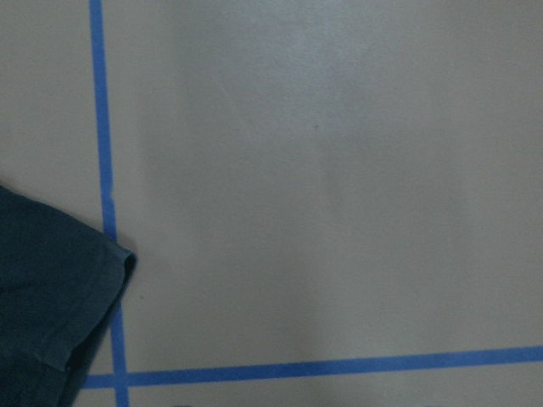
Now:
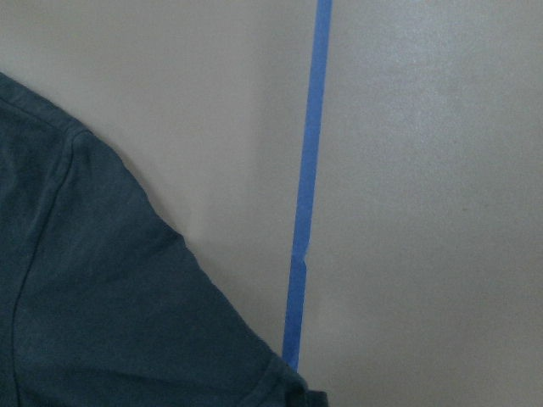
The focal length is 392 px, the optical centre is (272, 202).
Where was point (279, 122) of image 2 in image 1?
[77, 86]
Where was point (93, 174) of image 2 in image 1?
out of view
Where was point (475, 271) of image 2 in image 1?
[241, 181]
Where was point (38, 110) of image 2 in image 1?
out of view
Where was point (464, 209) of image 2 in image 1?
[228, 135]
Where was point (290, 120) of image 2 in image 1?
[86, 83]
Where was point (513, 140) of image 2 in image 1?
[258, 75]
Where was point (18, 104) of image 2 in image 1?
out of view
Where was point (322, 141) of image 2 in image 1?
[115, 97]
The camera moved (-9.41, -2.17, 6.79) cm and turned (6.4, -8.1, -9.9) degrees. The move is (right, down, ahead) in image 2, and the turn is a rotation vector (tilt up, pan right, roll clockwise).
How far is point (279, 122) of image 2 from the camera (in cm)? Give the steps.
Match in image 1: (77, 86)
Lens distortion: small
Without the rotation = (77, 86) rotated by (-6.4, 8.1, 9.9) degrees = (163, 113)
Parallax in x = 163 - 279 = -116 px
Pixels from centre = 163 - 272 = -109 px
Depth = (focal length * move right - pixels from centre * move ahead) / parallax = (392 * (-9.41) - (-109) * 6.79) / (-116) = (-3688.72 - (-740.11)) / (-116) = -2948.61 / (-116) = 25.4 cm
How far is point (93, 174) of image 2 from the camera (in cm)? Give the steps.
Match in image 1: out of view, so can't triangulate
Depth ≈ 26.9 cm
